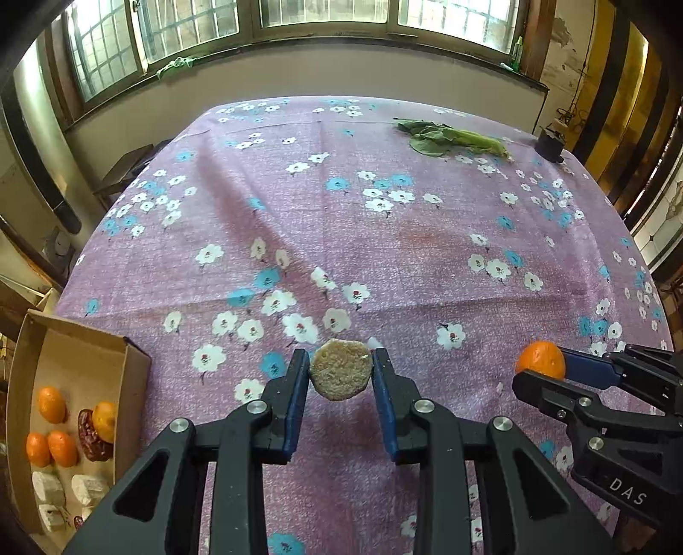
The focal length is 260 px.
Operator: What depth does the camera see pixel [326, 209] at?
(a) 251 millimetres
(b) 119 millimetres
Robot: a
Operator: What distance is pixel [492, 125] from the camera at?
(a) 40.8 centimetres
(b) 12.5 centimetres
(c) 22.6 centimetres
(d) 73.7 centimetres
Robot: a
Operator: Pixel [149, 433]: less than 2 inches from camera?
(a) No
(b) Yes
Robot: a
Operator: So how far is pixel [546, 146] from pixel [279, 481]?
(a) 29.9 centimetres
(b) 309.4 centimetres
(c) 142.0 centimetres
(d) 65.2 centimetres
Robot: d
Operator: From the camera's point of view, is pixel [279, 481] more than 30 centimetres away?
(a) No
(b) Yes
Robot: a
